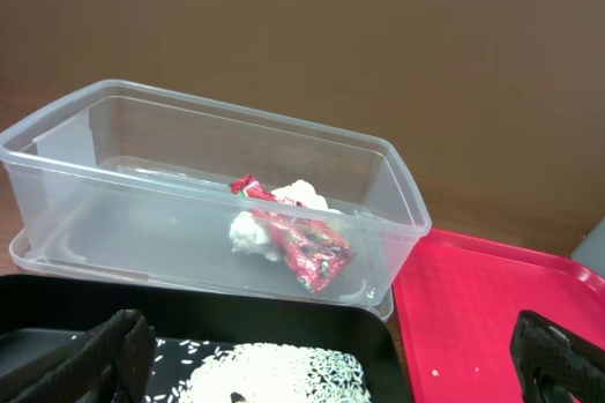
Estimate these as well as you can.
Lateral offset direction of the red snack wrapper relative to the TCP: left or right?
[a] right
[b] left
b

Is the gripper more to the left than the black tray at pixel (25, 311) is?
[a] No
[b] Yes
a

Compute the distance along the gripper's forward axis from the finger tips to the red snack wrapper.
[a] 325 mm
[b] 93 mm
[c] 173 mm
[d] 49 mm
c

If the gripper moves 200 mm in the direction it points, is it still short of the black tray, or not?
[a] Yes
[b] No
b

